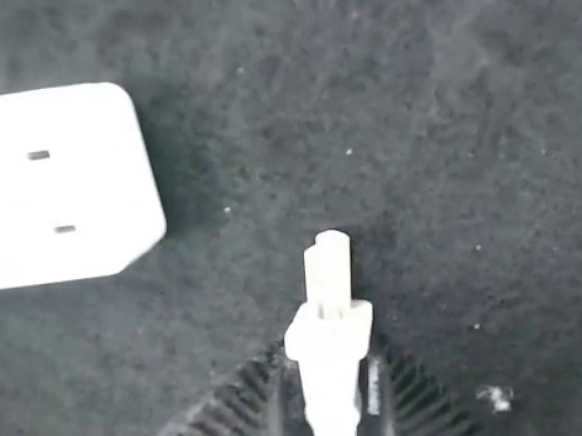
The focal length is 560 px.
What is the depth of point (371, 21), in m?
0.096
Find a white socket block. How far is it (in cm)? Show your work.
Position in the image: (57, 189)
Endpoints: (52, 88), (77, 279)
Apparent size = sqrt((77 - 52)**2 + (279 - 88)**2) = 193 px
Physical size ~ 3.0 cm
Distance = focal length * physical size / apparent size = 560 * 3.0 / 193 = 8.7 cm
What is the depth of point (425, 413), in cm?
10.1
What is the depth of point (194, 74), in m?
0.100
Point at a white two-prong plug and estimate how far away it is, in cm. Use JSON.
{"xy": [329, 319], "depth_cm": 10.8}
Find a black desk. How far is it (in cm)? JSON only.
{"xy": [575, 171], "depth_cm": 10.5}
